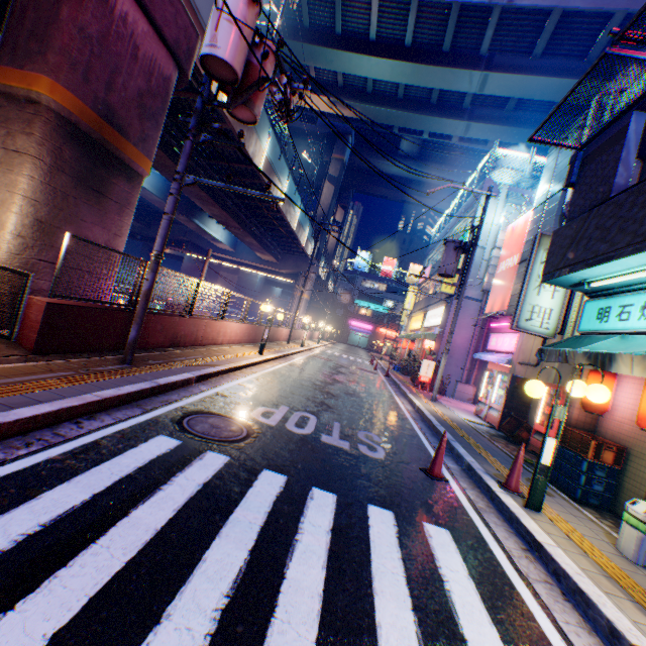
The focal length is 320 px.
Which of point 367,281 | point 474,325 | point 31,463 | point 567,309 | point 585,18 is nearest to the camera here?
point 31,463

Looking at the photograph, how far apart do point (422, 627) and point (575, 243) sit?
6.97m

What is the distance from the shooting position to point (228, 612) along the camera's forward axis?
2.23 metres

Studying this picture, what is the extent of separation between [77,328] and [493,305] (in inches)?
677

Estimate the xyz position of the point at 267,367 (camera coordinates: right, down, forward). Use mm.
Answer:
(-2120, 1731, 12445)

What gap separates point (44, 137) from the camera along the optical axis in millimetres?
6449

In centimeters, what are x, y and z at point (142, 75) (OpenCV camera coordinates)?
(-453, -623, 812)

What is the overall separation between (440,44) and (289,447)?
3119 cm

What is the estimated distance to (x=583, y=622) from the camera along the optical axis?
3.10m

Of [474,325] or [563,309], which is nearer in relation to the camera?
[563,309]

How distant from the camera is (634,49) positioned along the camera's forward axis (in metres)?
21.1

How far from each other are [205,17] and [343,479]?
14.4m

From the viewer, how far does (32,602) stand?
196 cm

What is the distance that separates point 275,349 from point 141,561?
1514 cm

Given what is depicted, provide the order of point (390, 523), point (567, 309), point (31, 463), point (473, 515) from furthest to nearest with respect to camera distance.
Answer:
point (567, 309)
point (473, 515)
point (390, 523)
point (31, 463)

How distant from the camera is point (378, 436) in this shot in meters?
7.42

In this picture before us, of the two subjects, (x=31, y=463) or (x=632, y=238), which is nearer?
(x=31, y=463)

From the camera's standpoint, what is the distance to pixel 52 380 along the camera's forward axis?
487 cm

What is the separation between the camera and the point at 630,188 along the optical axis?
539cm

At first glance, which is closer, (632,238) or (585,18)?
(632,238)

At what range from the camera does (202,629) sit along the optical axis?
2072 mm

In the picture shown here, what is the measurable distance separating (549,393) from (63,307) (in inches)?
479

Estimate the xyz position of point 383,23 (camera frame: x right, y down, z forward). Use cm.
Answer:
(445, -2215, 2391)
